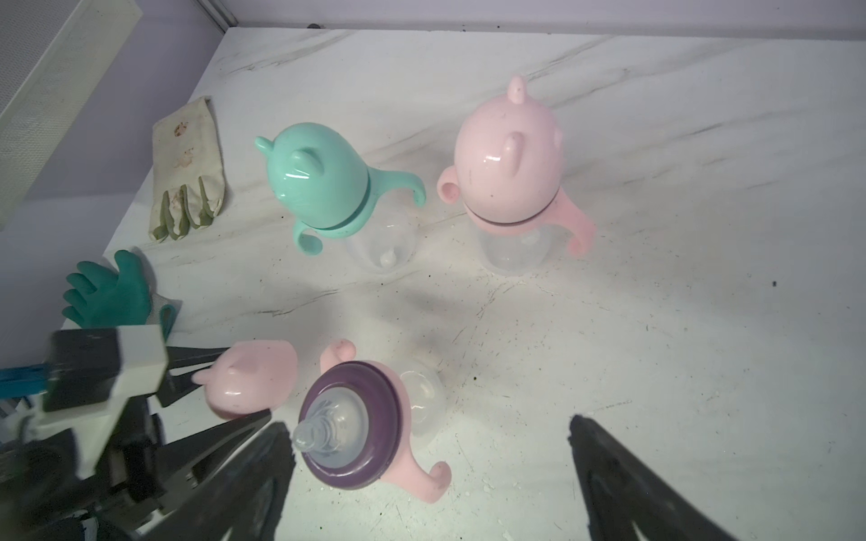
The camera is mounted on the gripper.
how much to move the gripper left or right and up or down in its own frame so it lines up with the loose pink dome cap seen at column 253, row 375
Shift 15 cm left and 10 cm down.
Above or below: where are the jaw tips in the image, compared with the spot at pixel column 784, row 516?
The jaw tips appear above the spot at pixel column 784, row 516 in the image.
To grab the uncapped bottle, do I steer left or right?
Confirmed: left.
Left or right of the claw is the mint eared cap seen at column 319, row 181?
From what I can see, left.
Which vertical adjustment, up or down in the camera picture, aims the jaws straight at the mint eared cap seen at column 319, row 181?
Go up.
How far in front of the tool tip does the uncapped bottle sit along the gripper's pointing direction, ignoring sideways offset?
5 cm along the approach axis.
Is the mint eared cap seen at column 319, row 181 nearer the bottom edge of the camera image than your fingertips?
No.
